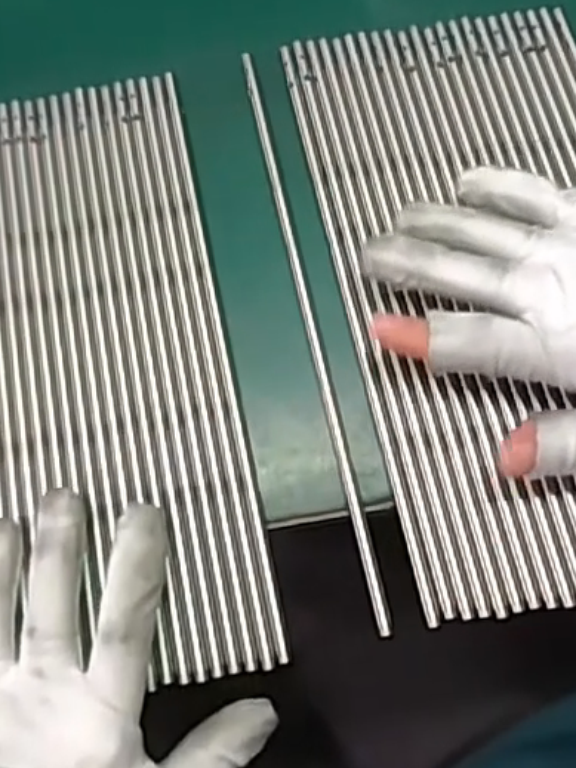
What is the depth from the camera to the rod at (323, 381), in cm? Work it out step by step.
Opposite edges: (242, 55), (389, 637)
Real size across the line of sight ≈ 24.7 cm
Size in the image = sqrt((389 - 242)^2 + (637 - 55)^2) = 600 px
Focal length ≈ 860 px
Depth = focal length * real size / size in the image = 860 * 24.7 / 600 = 35.4 cm
